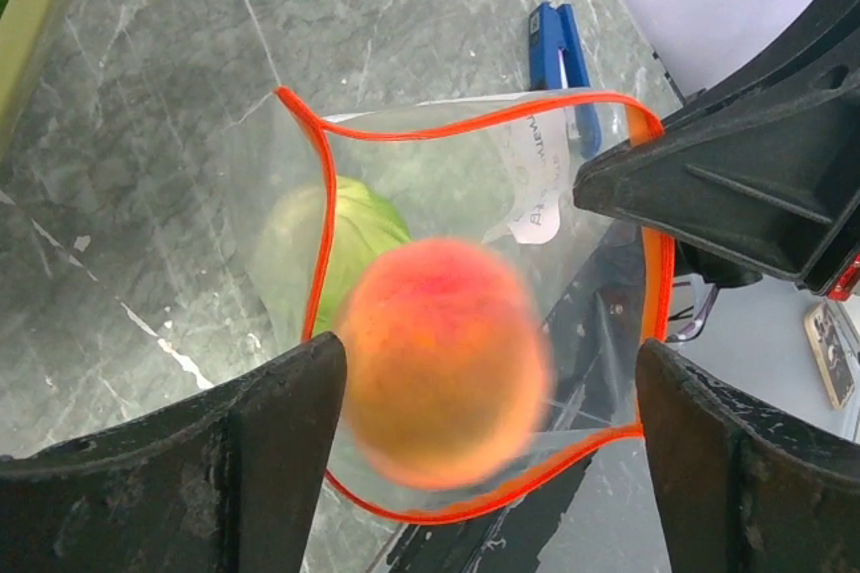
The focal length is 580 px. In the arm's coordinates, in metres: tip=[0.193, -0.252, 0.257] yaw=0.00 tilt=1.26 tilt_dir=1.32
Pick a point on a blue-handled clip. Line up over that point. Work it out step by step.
Blue-handled clip: pixel (557, 65)
Going straight down, the gripper lands at: (240, 396)
Gap right in the image ≈ 0.229 m
Gap up in the image ≈ 0.317 m
Image right, in the arm's axes = (cos(yaw), sin(yaw)) = (cos(0.00), sin(0.00)) = (1.000, 0.000)
Image up, in the arm's axes = (-sin(yaw), cos(yaw)) = (0.000, 1.000)
Move = gap right × image right + gap up × image up = 0.229 × (1.000, 0.000) + 0.317 × (0.000, 1.000) = (0.229, 0.317) m
Goal = tip + move = (0.193, -0.252) + (0.229, 0.317) = (0.422, 0.065) m
Distance to move = √(0.229² + 0.317²) = 0.391 m
Already lined up (within 0.02 m)? 0.391 ≥ 0.02, so no
